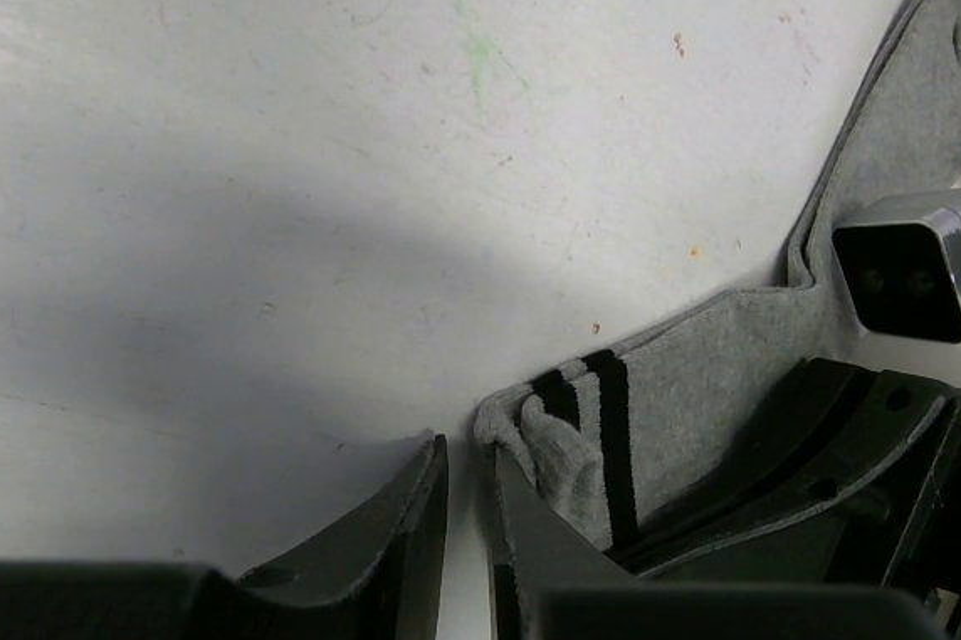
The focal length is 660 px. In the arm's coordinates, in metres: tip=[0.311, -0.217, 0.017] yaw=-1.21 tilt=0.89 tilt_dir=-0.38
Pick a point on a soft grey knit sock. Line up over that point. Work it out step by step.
Soft grey knit sock: at (622, 425)
Spot straight below the gripper: (460, 454)
Error right in the picture ≈ 0.054 m
Error up in the picture ≈ -0.004 m
Picture right, in the arm's axes = (cos(yaw), sin(yaw)) = (cos(-1.21), sin(-1.21)) = (0.353, -0.936)
Picture up, in the arm's axes = (-sin(yaw), cos(yaw)) = (0.936, 0.353)
Move = error right · picture right + error up · picture up = 0.054 · (0.353, -0.936) + (-0.004) · (0.936, 0.353) = (0.015, -0.052) m
Goal = tip + move = (0.311, -0.217) + (0.015, -0.052) = (0.326, -0.269) m
Distance to move = √(0.015² + (-0.052)²) = 0.054 m
Lined up before moving (within 0.02 m)? 0.054 ≥ 0.02, so no
